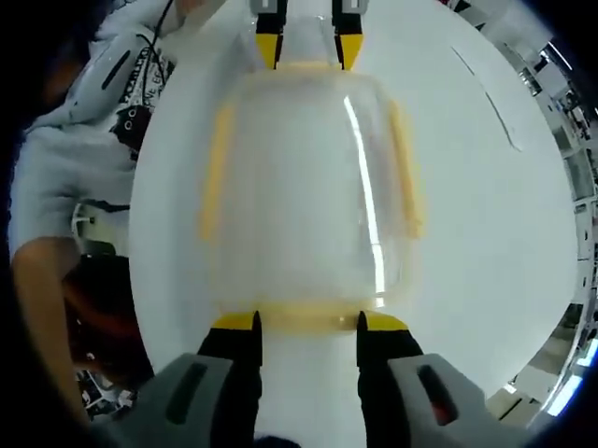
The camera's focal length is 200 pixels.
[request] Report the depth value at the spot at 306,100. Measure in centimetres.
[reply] 16.5 cm.
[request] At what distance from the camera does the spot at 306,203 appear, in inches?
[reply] 6.0 in.
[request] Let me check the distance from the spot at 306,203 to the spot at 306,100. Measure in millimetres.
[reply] 107 mm.
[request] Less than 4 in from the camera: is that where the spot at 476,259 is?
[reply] Nope.
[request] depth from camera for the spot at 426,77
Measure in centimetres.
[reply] 17.8 cm.
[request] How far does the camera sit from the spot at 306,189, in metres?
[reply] 0.155 m.
